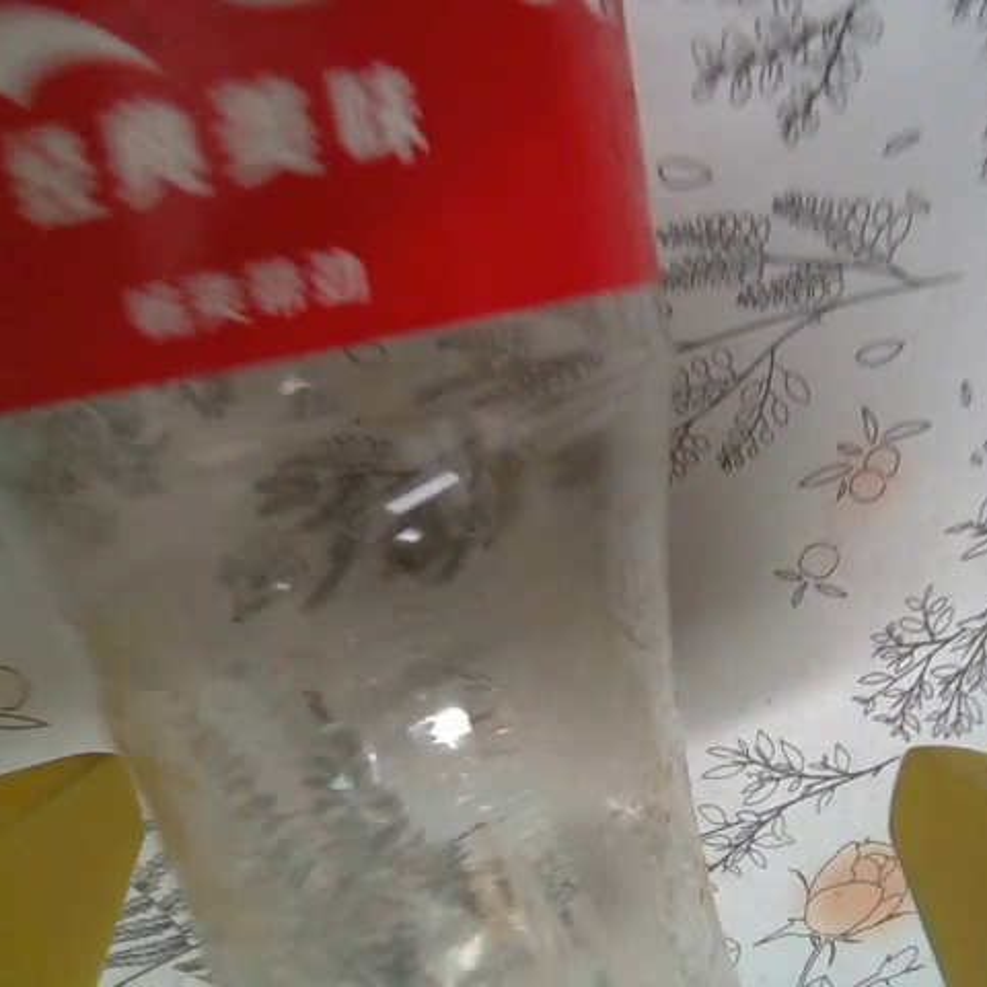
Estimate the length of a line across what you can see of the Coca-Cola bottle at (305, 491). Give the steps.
True span ~ 9.1 cm
Edge pixels: (6, 522), (663, 455)
Apparent span = sqrt((663 - 6)**2 + (522 - 455)**2) = 660 px
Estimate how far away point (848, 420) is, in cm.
11.2
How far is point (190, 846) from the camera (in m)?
0.116
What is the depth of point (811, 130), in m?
0.104
